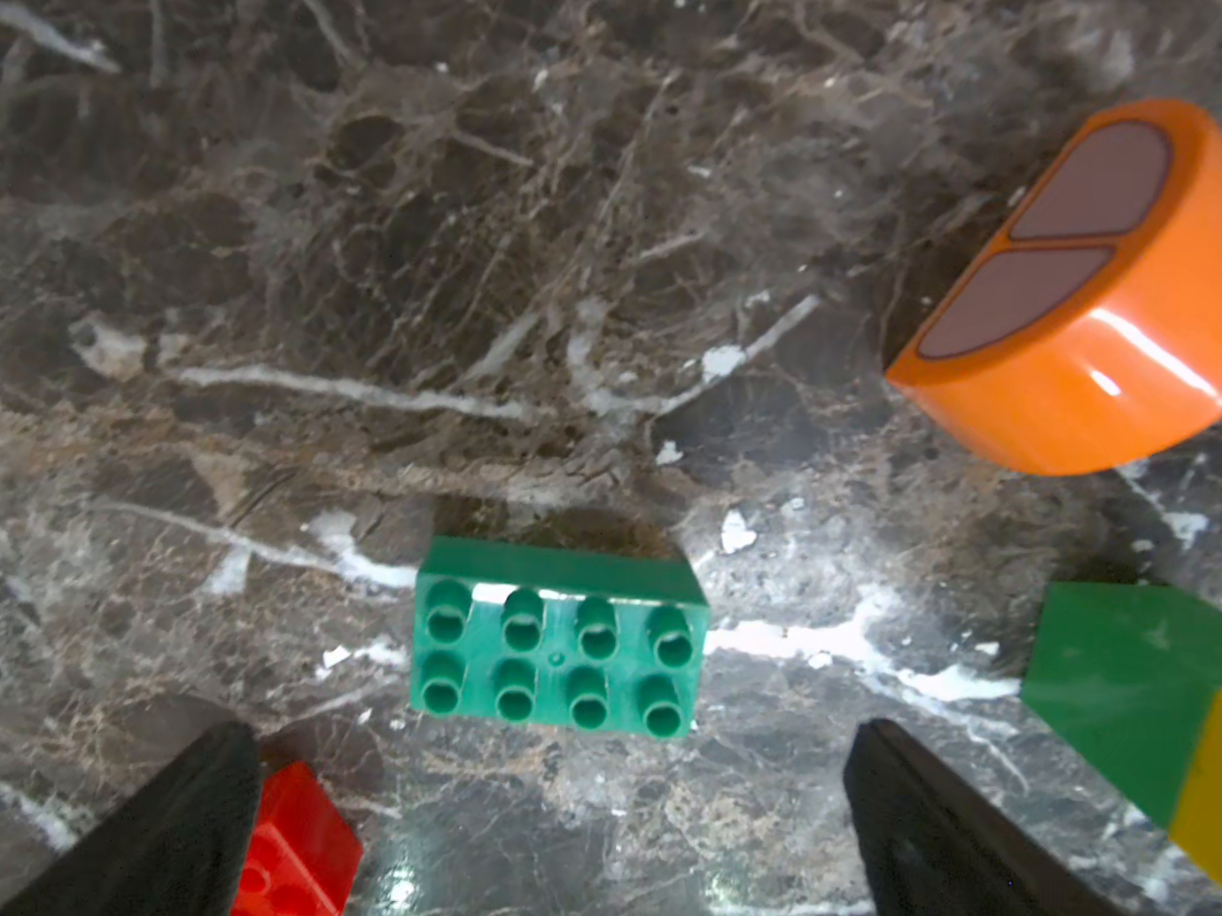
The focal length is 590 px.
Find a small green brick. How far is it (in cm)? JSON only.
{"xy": [553, 638], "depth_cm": 13.0}
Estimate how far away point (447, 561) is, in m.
0.132
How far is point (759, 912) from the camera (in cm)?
16.8
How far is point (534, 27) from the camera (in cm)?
11.9
